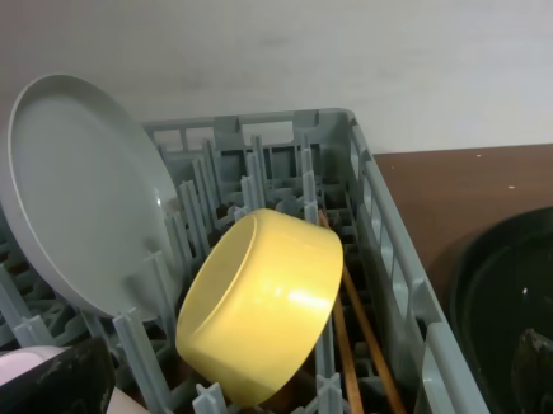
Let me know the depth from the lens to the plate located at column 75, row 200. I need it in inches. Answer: 11.9 inches
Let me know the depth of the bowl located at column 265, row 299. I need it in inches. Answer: 7.8 inches
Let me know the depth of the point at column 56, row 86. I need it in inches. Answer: 11.5 inches
